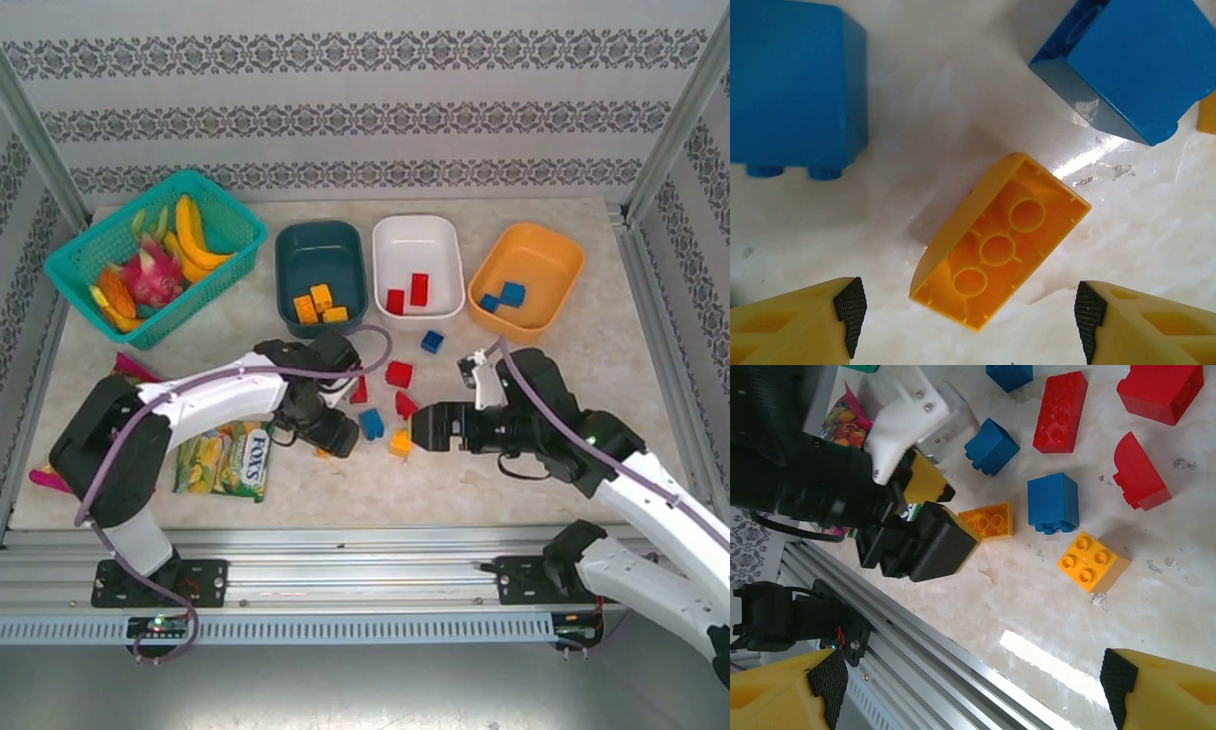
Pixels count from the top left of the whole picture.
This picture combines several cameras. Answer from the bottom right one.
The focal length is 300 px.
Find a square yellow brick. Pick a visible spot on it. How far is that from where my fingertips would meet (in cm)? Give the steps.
Where the fingertips would meet: at (975, 663), depth ≈ 9.3 cm
Square yellow brick: at (1093, 561), depth ≈ 20.2 cm
Ahead = object depth - fingertip depth = 20.2 - 9.3 = 10.9 cm
Right of the fingertips ≈ 8.1 cm
Down from the fingertips ≈ -2.8 cm
Straight-line distance = √(ahead² + right² + down²) = √(10.9² + 8.1² + (-2.8)²) = 13.9 cm
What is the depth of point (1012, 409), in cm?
31.2
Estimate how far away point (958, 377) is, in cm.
37.3
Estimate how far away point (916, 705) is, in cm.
35.3
